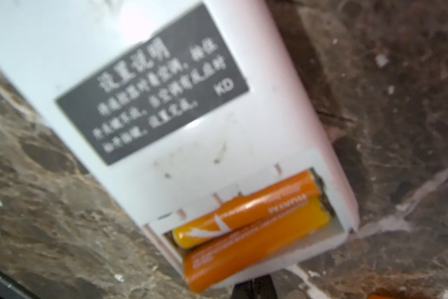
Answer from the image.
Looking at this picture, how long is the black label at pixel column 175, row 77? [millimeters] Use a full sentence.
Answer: At its longest, the black label at pixel column 175, row 77 measures roughly 35 mm.
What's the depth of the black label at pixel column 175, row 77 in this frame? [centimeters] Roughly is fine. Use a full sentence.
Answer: From the lens, the black label at pixel column 175, row 77 is about 5 cm away.
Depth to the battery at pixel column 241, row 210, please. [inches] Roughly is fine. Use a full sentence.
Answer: The battery at pixel column 241, row 210 lies at roughly 3 in from the camera.
